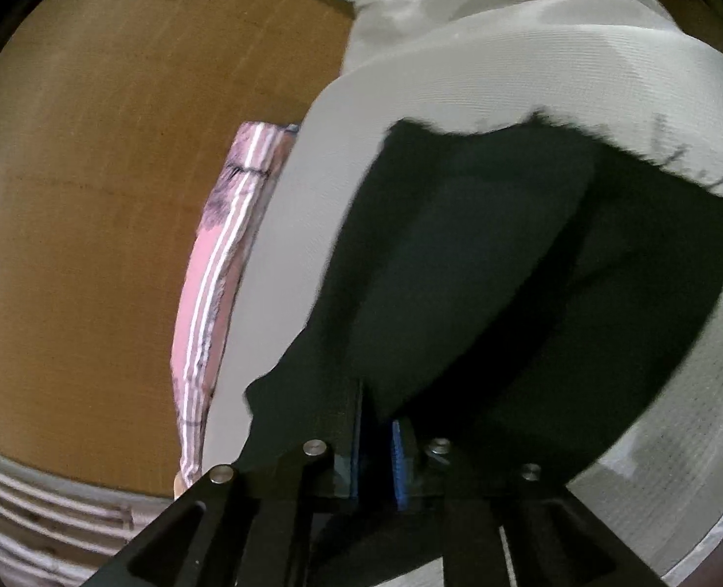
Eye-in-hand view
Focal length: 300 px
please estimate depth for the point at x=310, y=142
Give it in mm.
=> It's 417mm away.
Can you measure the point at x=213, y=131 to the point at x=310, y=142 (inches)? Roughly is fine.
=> Estimated: 11in.
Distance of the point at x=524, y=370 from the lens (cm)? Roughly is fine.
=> 11cm, roughly.
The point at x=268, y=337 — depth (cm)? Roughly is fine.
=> Estimated at 37cm.
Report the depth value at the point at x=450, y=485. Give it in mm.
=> Somewhere near 60mm.
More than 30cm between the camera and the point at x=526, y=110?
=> no
